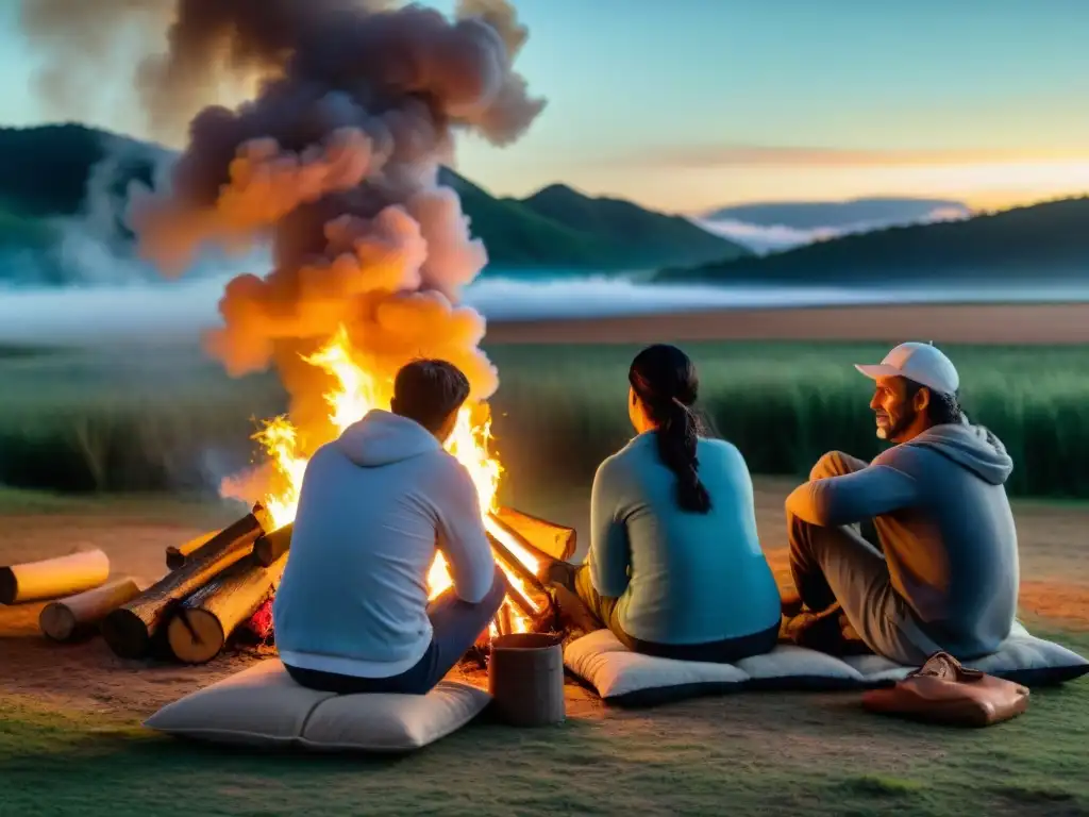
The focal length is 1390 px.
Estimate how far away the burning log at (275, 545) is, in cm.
736.7
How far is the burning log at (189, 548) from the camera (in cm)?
799.6
